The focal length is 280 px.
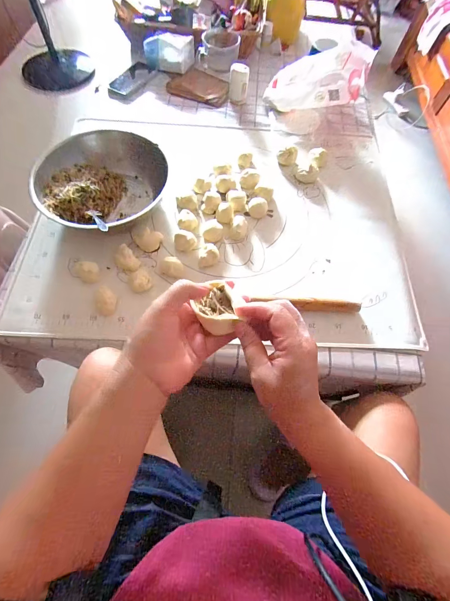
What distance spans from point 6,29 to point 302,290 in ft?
7.61

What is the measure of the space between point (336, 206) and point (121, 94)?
2.216 ft

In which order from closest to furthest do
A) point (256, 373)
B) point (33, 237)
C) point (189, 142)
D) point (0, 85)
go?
point (256, 373)
point (33, 237)
point (189, 142)
point (0, 85)

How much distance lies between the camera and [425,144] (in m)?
1.48

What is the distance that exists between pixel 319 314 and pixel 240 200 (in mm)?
303

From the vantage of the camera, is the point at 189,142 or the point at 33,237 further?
the point at 189,142

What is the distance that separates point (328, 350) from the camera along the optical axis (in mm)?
506

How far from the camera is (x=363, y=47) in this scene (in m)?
0.68

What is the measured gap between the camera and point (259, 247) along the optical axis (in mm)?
597

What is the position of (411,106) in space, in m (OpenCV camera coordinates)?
(1.029, -1.067, 1.558)

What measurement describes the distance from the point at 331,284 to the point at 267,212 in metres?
0.22

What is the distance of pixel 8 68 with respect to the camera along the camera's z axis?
1498mm

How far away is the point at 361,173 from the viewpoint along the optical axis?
2.302 ft

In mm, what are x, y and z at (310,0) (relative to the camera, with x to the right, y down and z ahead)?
(565, -1982, 1868)

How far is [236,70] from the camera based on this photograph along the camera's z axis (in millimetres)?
739

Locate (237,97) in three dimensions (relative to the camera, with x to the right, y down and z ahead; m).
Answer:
(0.034, -0.566, 0.788)

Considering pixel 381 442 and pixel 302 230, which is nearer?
pixel 381 442

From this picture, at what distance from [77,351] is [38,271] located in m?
0.18

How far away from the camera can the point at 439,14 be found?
1396mm

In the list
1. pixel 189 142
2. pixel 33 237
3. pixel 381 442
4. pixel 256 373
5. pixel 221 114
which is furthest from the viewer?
pixel 221 114

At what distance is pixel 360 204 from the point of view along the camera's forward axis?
0.67 metres

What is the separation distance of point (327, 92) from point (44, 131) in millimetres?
1705

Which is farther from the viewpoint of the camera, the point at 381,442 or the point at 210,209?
the point at 210,209
